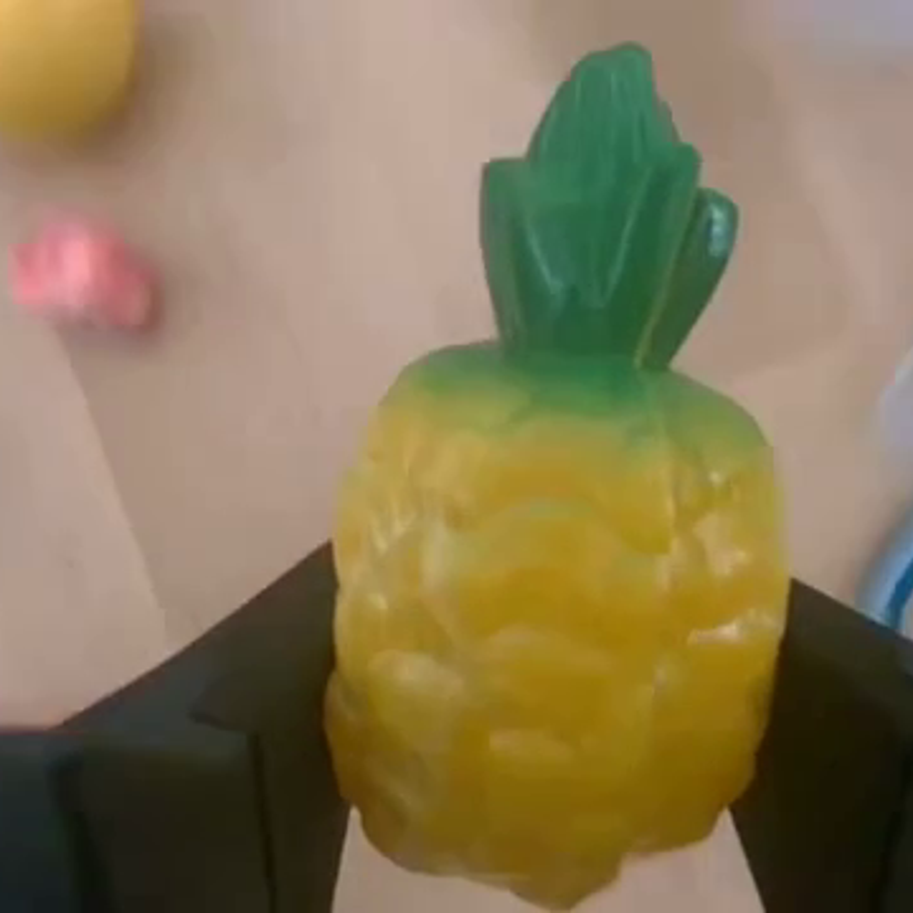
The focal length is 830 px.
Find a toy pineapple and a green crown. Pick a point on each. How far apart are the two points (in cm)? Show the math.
Toy pineapple: at (556, 609), depth ≈ 6.7 cm
Green crown: at (602, 206), depth ≈ 8.1 cm
Gap across the image ≈ 3.7 cm
Depth gap = 8.1 - 6.7 = 1.4 cm
Total distance = √(gap across the image² + depth gap²) = √(3.7² + 1.4²) = 4.0 cm
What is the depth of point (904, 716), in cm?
6.2
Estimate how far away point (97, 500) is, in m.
0.209
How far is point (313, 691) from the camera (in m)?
0.073
